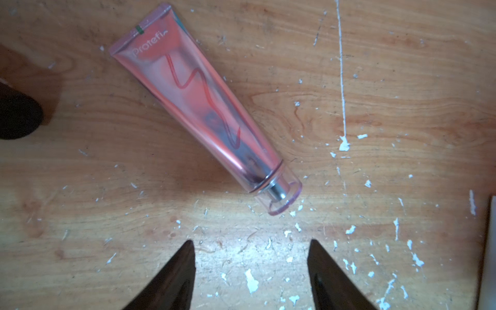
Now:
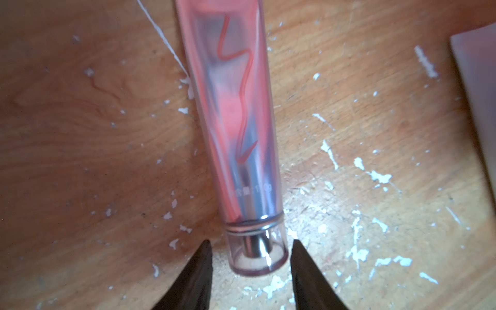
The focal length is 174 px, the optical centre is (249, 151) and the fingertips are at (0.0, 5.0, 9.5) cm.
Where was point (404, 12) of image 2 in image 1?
[473, 165]
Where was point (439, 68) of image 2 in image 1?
[478, 210]
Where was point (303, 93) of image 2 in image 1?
[399, 182]
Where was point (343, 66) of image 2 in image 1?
[427, 178]
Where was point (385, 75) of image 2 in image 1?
[447, 197]
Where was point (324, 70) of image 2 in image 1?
[416, 175]
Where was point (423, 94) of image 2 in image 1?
[463, 221]
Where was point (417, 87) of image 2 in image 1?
[461, 215]
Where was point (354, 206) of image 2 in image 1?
[395, 270]
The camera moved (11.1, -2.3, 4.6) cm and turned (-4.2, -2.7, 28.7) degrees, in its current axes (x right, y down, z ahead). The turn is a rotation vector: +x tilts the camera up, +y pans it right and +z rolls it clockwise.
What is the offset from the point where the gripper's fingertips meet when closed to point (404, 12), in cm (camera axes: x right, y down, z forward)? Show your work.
Match in image 1: (473, 165)
Lens distortion: small
Without the rotation = (473, 165) rotated by (4.2, 2.7, -28.7) degrees = (475, 32)
Shift in x = 475 - 404 = 71 px
Pixels from centre = 475 - 249 = 226 px
Depth = (focal length × move right - pixels from centre × move ahead) / shift = (174 × 11.1 - 226 × 4.6) / 71 = (1931.4 - 1039.6) / 71 = 891.8 / 71 = 12.6 cm
Right of the camera ≈ 11.3 cm
Down from the camera ≈ -9.5 cm
From the fingertips = (right, down, depth) - fingertips = (11.3, -9.5, 12.6) - (0.0, 5.0, 9.5) = (11.3, -14.5, 3.1) cm
Between the fingers? no
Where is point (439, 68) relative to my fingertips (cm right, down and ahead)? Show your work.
Match in image 1: (478, 210)
Lens distortion: small
Without the rotation = (478, 210) rotated by (4.2, 2.7, -28.7) degrees = (500, 74)
Shift in x = 500 - 439 = 61 px
Pixels from centre = 500 - 249 = 251 px
Depth = (focal length × move right - pixels from centre × move ahead) / shift = (174 × 11.1 - 251 × 4.6) / 61 = (1931.4 - 1154.6) / 61 = 776.8 / 61 = 12.7 cm
Right of the camera ≈ 14.0 cm
Down from the camera ≈ -5.8 cm
From the fingertips = (right, down, depth) - fingertips = (14.0, -5.8, 12.7) - (0.0, 5.0, 9.5) = (14.0, -10.8, 3.2) cm
Between the fingers? no
